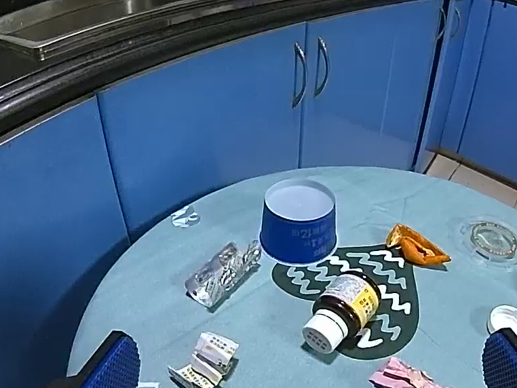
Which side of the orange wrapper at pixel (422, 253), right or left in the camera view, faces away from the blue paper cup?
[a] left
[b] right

b

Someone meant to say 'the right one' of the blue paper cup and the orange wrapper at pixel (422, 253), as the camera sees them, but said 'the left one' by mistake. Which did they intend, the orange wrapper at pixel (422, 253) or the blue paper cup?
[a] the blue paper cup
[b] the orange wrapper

b

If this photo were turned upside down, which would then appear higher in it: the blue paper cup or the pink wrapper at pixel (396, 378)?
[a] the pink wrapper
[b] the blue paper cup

a

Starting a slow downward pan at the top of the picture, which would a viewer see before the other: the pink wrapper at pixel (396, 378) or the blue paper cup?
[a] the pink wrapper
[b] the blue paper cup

b

